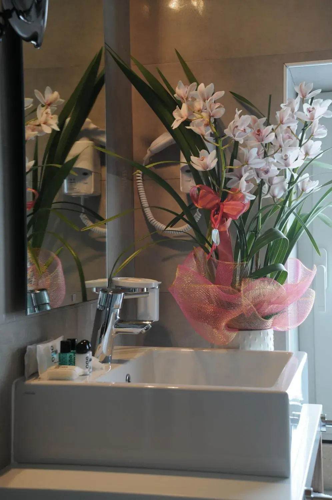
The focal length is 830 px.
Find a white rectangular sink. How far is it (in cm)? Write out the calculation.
Position in the image: (169, 414)
Endpoints: (15, 424), (307, 402)
Size in pixels = sqrt((307 - 15)**2 + (424 - 402)**2) = 293 px
Real size ~ 49.5 cm
Depth = focal length * real size / size in pixels = 830 * 49.5 / 293 = 140.2 cm
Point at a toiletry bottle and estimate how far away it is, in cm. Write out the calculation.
Position in the image: (84, 356)
Endpoints: (82, 340), (86, 374)
Size in pixels = sqrt((86 - 82)**2 + (374 - 340)**2) = 34 px
Real size ~ 6.3 cm
Depth = focal length * real size / size in pixels = 830 * 6.3 / 34 = 153.8 cm
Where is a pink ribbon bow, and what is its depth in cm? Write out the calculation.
Position in the image: (220, 214)
Endpoints: (211, 188), (232, 259)
Size in pixels = sqrt((232 - 211)**2 + (259 - 188)**2) = 74 px
Real size ~ 16.0 cm
Depth = focal length * real size / size in pixels = 830 * 16.0 / 74 = 179.5 cm
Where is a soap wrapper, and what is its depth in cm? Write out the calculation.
Position in the image: (62, 373)
Endpoints: (40, 375), (83, 371)
Size in pixels = sqrt((83 - 40)**2 + (375 - 371)**2) = 43 px
Real size ~ 7.5 cm
Depth = focal length * real size / size in pixels = 830 * 7.5 / 43 = 144.8 cm
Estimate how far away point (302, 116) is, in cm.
184.1
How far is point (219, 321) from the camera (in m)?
1.77
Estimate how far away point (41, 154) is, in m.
1.56
